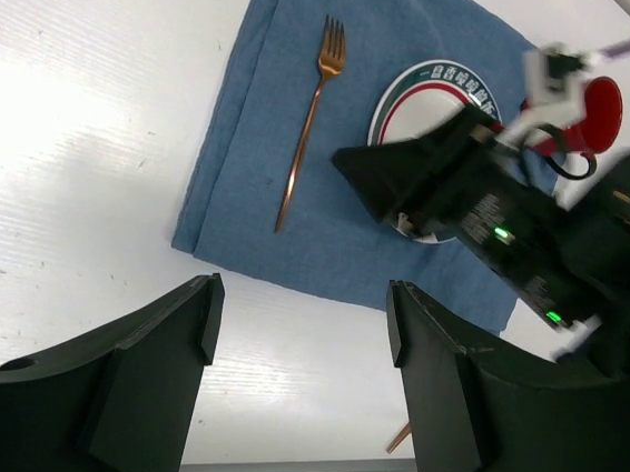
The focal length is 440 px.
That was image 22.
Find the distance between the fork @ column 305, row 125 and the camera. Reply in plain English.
The camera depth at the fork @ column 305, row 125 is 418 mm.
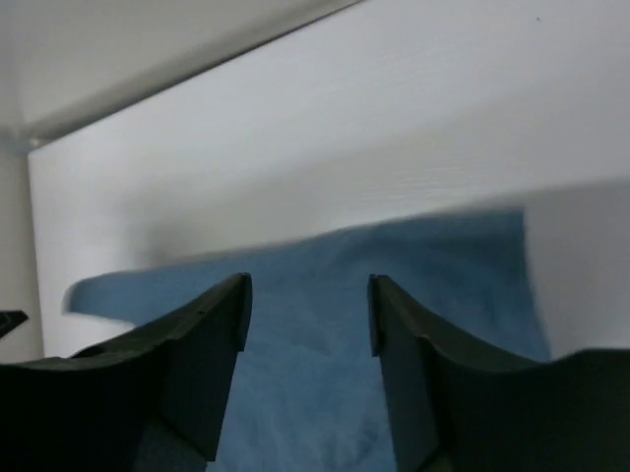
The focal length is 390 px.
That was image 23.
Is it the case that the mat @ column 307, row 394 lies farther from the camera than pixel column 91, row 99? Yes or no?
no
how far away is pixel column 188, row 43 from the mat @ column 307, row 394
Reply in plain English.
distance from the mat @ column 307, row 394 to pixel column 188, row 43 is roughly 353 mm
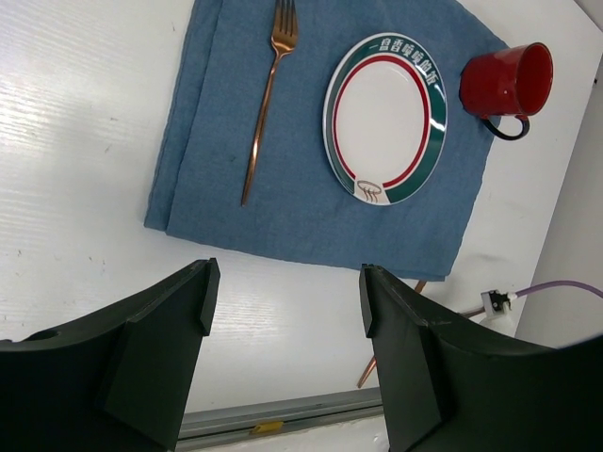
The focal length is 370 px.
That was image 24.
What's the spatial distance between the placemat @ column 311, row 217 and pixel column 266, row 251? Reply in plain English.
The 3D distance between the placemat @ column 311, row 217 and pixel column 266, row 251 comes to 67 mm.
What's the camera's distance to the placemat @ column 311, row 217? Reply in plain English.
The camera sees the placemat @ column 311, row 217 at a depth of 432 mm.
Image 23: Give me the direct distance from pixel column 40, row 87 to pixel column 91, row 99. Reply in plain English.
The segment joining pixel column 40, row 87 and pixel column 91, row 99 has a length of 55 mm.
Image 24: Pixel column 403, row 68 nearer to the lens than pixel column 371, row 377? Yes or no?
yes
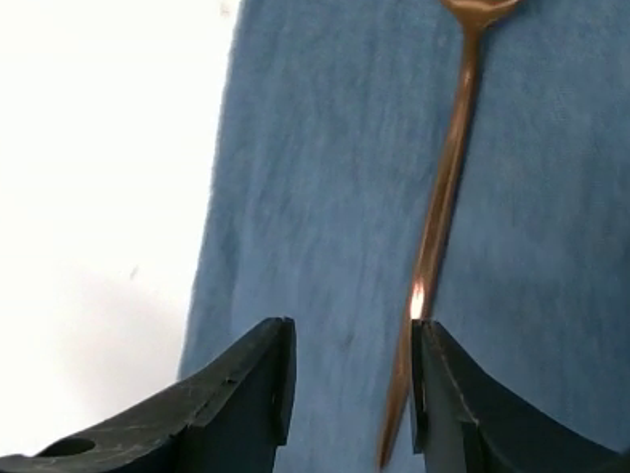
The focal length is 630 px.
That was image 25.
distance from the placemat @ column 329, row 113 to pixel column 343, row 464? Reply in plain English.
Going straight from the placemat @ column 329, row 113 to pixel column 343, row 464 covers 128 mm.
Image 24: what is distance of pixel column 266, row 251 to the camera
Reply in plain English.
Seen from the camera, pixel column 266, row 251 lies at a depth of 411 mm.
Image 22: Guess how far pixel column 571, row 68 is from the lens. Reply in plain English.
The z-distance from the camera to pixel column 571, row 68 is 262 mm.
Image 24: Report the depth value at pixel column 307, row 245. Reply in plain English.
Pixel column 307, row 245 lies at roughly 434 mm from the camera.
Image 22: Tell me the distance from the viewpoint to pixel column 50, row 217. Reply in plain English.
Pixel column 50, row 217 is at a depth of 338 mm.
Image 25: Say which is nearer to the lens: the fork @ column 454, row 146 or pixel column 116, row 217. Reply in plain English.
Of the fork @ column 454, row 146 and pixel column 116, row 217, the camera is closer to the fork @ column 454, row 146.
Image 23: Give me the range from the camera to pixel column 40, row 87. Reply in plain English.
The depth of pixel column 40, row 87 is 475 mm.
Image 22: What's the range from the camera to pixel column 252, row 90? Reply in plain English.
The range from the camera to pixel column 252, row 90 is 389 mm.
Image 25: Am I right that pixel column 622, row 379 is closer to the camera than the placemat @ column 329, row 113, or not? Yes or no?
yes
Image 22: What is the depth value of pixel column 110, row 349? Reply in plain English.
The distance from the camera to pixel column 110, row 349 is 85 mm.
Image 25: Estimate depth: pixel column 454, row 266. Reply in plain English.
From where the picture was taken, pixel column 454, row 266 is about 194 mm away.
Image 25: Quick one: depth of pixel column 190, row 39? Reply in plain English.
Pixel column 190, row 39 appears at a camera distance of 241 mm.
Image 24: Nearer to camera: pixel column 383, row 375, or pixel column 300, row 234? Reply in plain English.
Between pixel column 383, row 375 and pixel column 300, row 234, the one more in the foreground is pixel column 383, row 375.
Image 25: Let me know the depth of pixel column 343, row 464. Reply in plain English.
Measured from the camera, pixel column 343, row 464 is 233 mm away.
